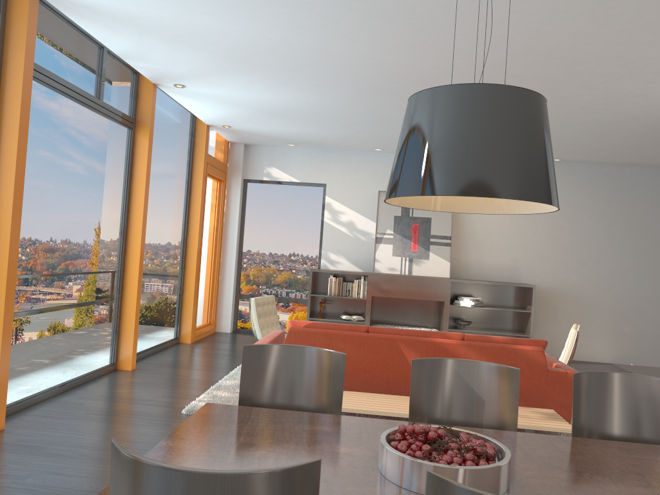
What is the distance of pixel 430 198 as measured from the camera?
85.3 inches

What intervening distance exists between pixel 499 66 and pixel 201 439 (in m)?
4.17

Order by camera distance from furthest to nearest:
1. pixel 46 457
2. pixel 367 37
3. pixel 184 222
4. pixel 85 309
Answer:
pixel 184 222 > pixel 85 309 > pixel 367 37 > pixel 46 457

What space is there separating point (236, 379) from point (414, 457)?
4.48m

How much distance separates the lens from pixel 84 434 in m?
4.10

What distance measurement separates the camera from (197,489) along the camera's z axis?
3.70 ft

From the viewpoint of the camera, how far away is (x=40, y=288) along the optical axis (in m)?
4.76

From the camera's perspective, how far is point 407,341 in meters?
4.51

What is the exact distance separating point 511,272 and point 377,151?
115 inches

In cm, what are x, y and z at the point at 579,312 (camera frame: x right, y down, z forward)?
(396, 111, 909)

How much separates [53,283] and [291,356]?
10.3 ft

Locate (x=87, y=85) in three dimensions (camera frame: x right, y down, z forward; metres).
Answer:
(-2.24, -1.45, 5.27)

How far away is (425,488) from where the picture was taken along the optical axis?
1.22 metres

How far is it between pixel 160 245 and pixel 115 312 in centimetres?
134

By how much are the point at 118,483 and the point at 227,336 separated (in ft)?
26.0

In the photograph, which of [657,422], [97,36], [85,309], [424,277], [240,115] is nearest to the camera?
[657,422]

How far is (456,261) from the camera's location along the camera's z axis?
30.4ft

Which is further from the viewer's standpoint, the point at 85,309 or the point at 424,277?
the point at 424,277

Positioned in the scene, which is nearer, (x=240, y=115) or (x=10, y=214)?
(x=10, y=214)

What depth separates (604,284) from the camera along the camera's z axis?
9069mm

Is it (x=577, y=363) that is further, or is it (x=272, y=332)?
(x=577, y=363)

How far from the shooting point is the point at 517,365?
4.45 meters

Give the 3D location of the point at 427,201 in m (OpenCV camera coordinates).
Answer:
(0.37, -0.16, 2.16)
